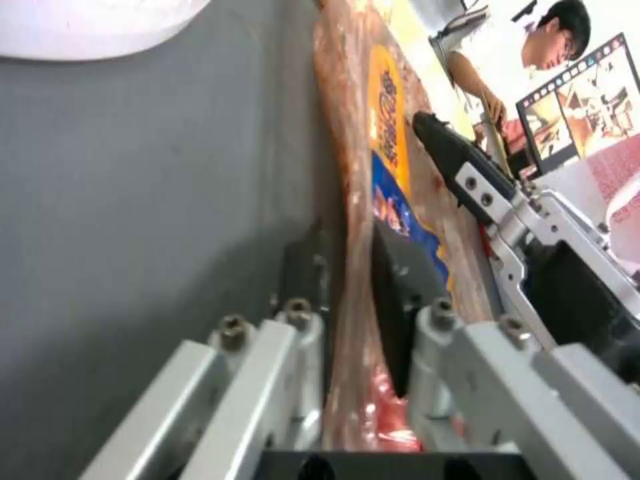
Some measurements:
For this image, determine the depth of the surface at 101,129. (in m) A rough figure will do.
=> Estimated at 0.09 m.
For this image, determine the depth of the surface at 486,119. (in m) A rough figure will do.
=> It's about 1.48 m away.
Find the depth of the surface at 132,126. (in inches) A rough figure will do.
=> That's 4 in.
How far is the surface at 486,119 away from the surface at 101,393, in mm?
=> Straight line: 1686 mm.
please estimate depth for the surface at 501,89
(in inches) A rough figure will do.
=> Estimated at 73 in.
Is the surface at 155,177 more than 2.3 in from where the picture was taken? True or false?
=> true
